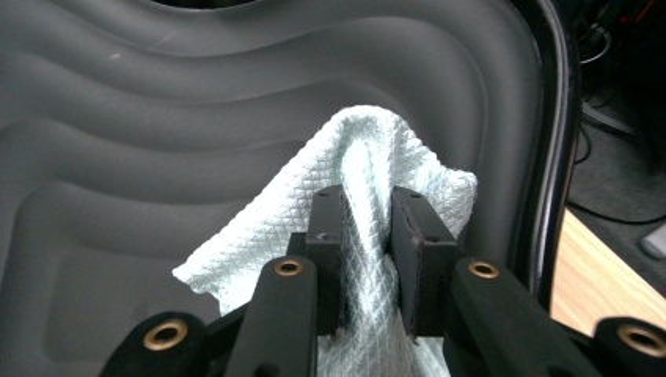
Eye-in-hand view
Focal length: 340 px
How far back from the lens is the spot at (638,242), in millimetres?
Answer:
The depth is 1076 mm.
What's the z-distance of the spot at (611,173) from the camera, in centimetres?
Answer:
About 123.6 cm from the camera.
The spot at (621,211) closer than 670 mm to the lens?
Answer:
No.
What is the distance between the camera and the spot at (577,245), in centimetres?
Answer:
Roughly 31.2 cm from the viewpoint.
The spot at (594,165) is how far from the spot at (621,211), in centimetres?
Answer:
Estimated: 19.7 cm.
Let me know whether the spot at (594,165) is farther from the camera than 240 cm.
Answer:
No.
